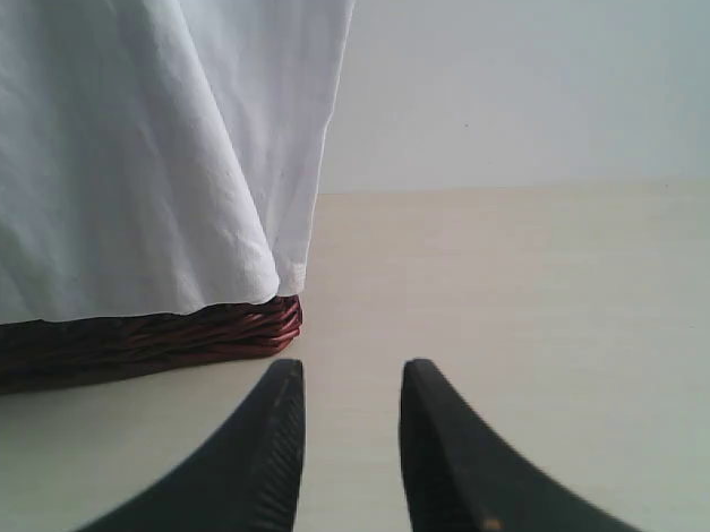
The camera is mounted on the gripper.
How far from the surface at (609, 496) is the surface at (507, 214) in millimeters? Approximately 344 millimetres.
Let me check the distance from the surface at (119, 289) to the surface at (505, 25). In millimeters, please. I get 459 millimetres.
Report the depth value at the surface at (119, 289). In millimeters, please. It's roughly 322 millimetres from the lens.
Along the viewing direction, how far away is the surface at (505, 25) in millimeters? Estimated at 566 millimetres.
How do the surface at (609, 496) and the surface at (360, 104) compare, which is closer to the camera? It looks like the surface at (609, 496) is nearer.
